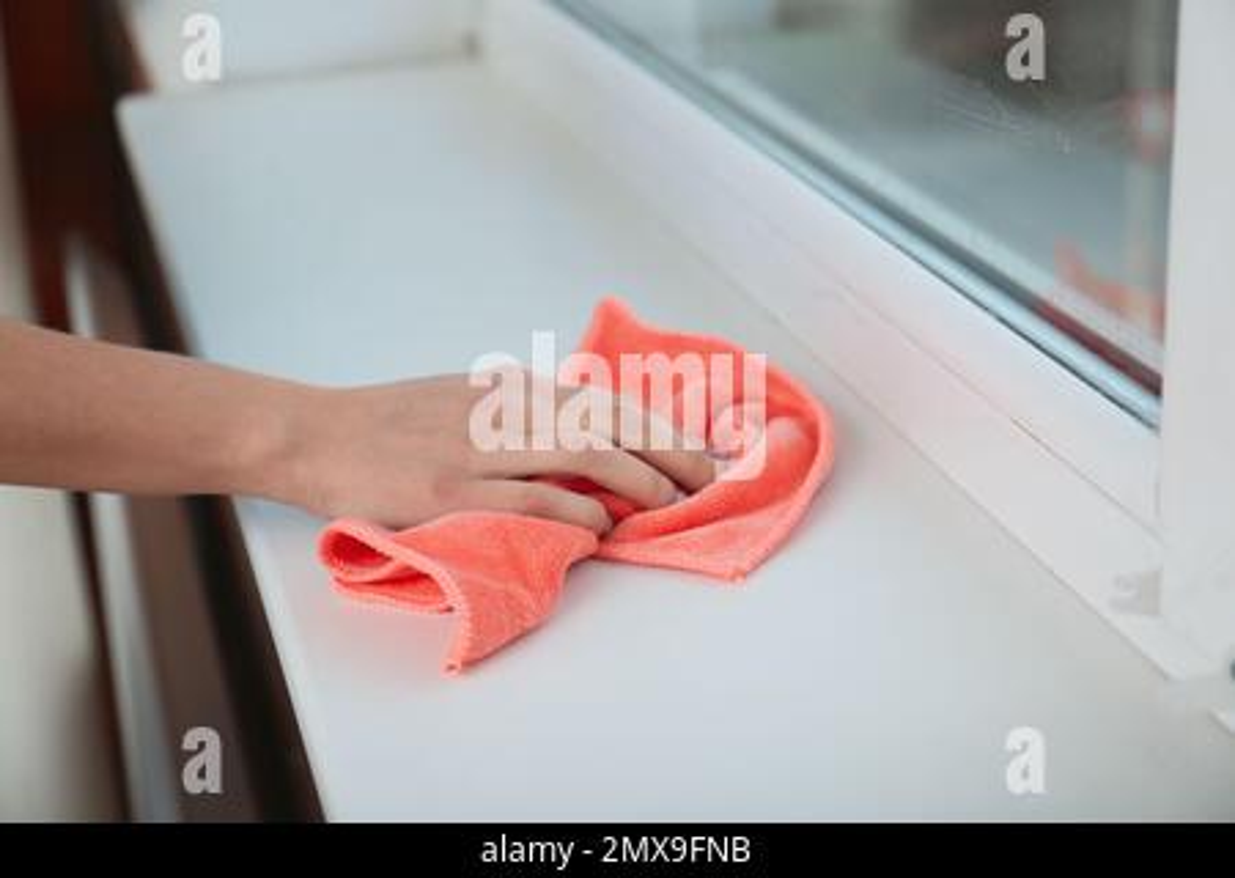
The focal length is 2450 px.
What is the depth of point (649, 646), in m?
0.968
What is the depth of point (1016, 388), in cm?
101.0
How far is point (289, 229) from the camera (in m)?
1.375
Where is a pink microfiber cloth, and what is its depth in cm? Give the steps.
Pixel: (542, 552)
Edges: (344, 591), (827, 426)
Apparent span = √((827 - 344)² + (591 - 426)²) = 510 px
Physical span ≈ 21.0 cm
Depth = focal length × physical span / apparent span = 2450 × 21.0 / 510 = 100.9 cm
